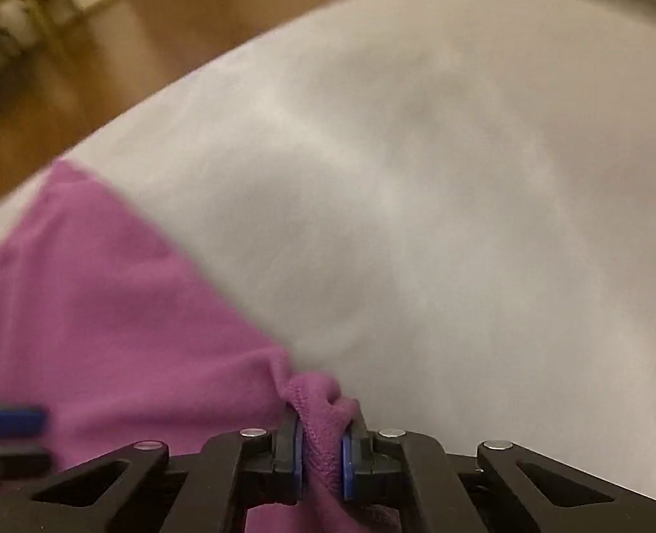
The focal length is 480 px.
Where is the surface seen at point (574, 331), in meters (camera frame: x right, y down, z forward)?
(0.110, 0.027, 0.192)

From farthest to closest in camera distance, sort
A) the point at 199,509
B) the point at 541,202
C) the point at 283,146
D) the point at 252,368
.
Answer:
the point at 283,146 → the point at 541,202 → the point at 252,368 → the point at 199,509

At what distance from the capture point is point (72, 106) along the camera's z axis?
213.7cm

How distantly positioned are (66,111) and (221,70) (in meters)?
2.178

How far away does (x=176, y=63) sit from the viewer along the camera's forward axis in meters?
1.980

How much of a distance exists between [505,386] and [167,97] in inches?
16.74

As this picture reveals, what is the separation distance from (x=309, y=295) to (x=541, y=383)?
122mm

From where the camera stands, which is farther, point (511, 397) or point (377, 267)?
point (377, 267)

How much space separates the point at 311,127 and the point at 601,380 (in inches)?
10.22

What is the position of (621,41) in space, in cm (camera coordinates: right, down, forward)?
(25.8, -20.7, 33.4)

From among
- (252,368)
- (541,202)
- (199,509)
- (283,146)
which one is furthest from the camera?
(283,146)

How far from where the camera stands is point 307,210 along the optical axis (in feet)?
0.937

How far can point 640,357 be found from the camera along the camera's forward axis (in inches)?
6.86

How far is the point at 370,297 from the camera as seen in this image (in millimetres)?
234

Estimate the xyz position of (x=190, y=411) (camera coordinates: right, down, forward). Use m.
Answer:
(-0.053, 0.055, 0.172)

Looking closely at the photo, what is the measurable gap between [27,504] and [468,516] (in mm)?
71

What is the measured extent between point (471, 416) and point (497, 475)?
11.1cm

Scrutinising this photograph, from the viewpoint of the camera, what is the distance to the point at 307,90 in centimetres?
38.1

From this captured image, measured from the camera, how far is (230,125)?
1.237 feet

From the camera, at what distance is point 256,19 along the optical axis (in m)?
2.035

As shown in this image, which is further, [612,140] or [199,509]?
[612,140]

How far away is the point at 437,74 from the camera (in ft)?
1.148

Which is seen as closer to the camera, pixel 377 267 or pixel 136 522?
pixel 136 522
